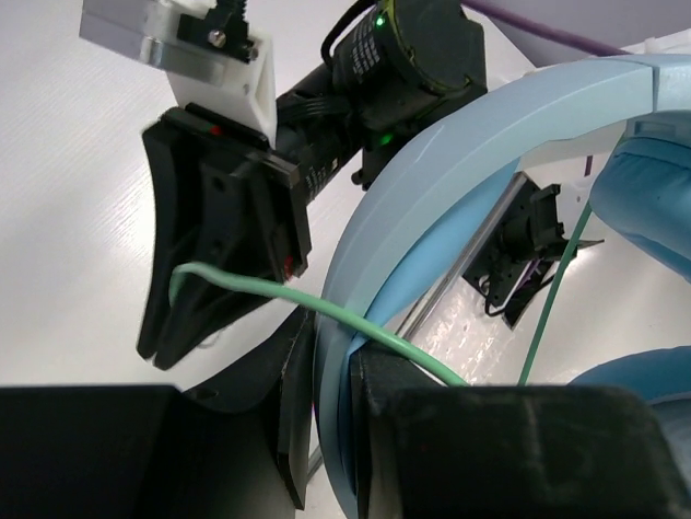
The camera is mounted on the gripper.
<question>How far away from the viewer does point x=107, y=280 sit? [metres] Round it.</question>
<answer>0.45 metres</answer>
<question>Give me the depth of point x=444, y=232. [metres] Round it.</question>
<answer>0.11 metres</answer>
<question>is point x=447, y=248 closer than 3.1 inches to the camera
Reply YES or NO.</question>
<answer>NO</answer>
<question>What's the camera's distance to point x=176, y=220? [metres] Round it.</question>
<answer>0.21 metres</answer>
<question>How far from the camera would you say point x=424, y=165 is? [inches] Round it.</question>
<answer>4 inches</answer>
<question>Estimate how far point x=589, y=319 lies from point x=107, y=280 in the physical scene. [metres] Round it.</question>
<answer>0.66 metres</answer>
